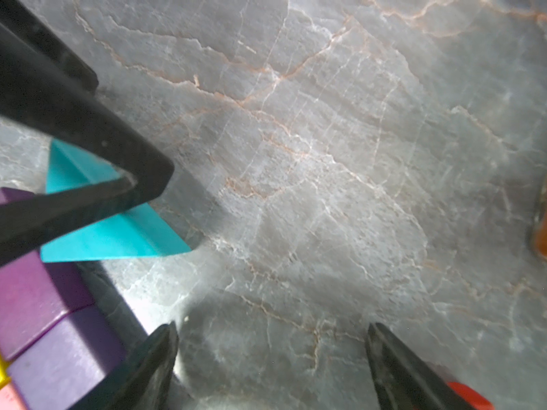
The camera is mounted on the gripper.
depth at pixel [251, 81]	0.116 m.
depth at pixel [288, 383]	0.098 m.
depth at pixel [296, 109]	0.114 m.
depth at pixel [446, 315]	0.101 m.
depth at pixel [447, 374]	0.098 m.
depth at pixel [189, 171]	0.110 m.
pixel [361, 144] depth value	0.111 m.
pixel [296, 109] distance from pixel [361, 144]	0.036 m.
